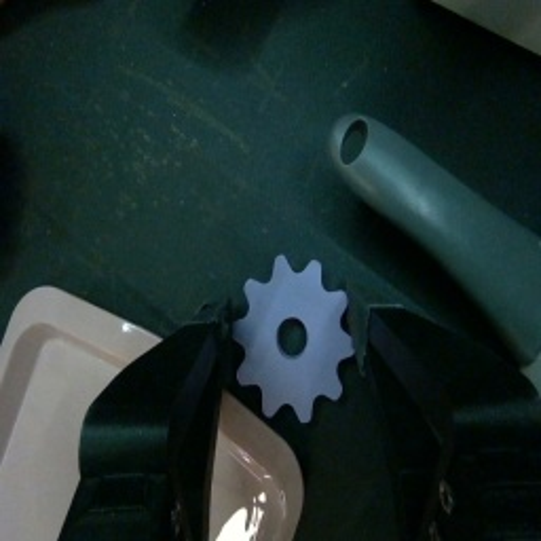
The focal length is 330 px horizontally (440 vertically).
> Tell me the distance from the camera to pixel x=271, y=377. I need it in mm. No need to be exact. Tell me briefly.
Approximately 145 mm.
> Please report the distance between the lens and pixel x=214, y=127. I need it in mm. No need to be exact. Tell me briefly.
I'd say 161 mm.
> How far does the camera sit from pixel x=241, y=465, in mm? No need to be exact. Tell me briefly.
It's about 145 mm away.
> In three-dimensional space, how far apart are pixel x=104, y=110 and pixel x=241, y=465, in mm? No need to be exact. Tell me briefly.
Roughly 146 mm.
> How far does the camera sit from pixel x=328, y=225, in mm? No need to be exact. Tell me briefly.
The camera is 151 mm from pixel x=328, y=225.
> please estimate depth for pixel x=239, y=127
I need it in mm. No need to be exact. Tell me briefly.
Depth: 159 mm.
